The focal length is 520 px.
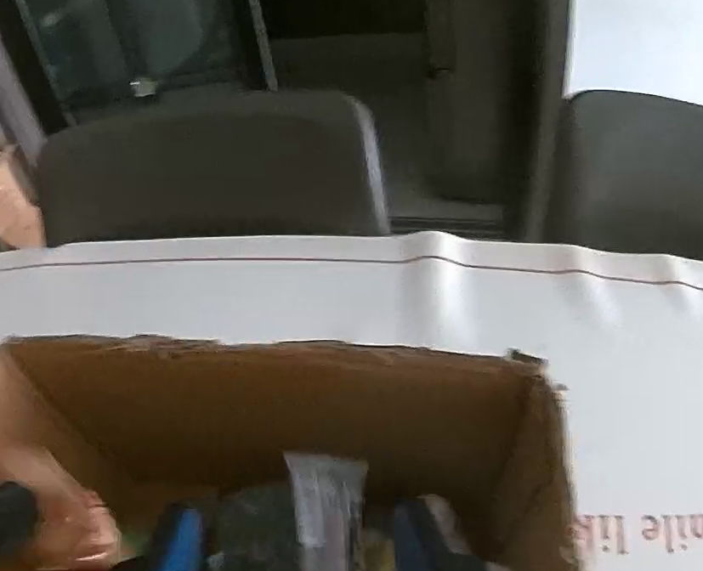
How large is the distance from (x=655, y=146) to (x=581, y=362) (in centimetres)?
25.0

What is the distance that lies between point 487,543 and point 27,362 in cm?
23.5

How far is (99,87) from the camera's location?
1345mm

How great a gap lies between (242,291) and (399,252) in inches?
5.40

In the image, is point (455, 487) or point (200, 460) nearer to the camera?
point (455, 487)

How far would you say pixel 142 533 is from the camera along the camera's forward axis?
10.62 inches

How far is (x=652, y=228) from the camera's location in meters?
0.455

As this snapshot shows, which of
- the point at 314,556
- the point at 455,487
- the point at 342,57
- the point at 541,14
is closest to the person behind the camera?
the point at 314,556

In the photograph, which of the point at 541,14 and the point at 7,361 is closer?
the point at 7,361

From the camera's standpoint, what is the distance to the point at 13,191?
1408mm

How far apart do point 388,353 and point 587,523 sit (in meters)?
0.195

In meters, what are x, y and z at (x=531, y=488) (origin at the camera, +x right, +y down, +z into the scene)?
(0.067, 0.070, 0.171)

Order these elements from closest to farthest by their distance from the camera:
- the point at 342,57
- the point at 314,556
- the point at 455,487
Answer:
the point at 314,556 < the point at 455,487 < the point at 342,57

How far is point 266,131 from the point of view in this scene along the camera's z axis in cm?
44.7

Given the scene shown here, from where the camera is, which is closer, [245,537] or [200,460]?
[245,537]

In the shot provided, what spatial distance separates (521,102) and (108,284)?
4.251 feet

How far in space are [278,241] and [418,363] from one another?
31.5cm

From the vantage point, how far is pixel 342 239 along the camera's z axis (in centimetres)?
46.8

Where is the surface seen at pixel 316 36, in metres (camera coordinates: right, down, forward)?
(-0.168, -1.503, 2.881)

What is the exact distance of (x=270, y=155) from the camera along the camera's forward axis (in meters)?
0.455

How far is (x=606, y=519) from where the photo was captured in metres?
0.268

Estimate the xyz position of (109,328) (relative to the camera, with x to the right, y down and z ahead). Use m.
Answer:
(-0.208, 0.032, 0.417)

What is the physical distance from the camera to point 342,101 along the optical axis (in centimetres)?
43.7
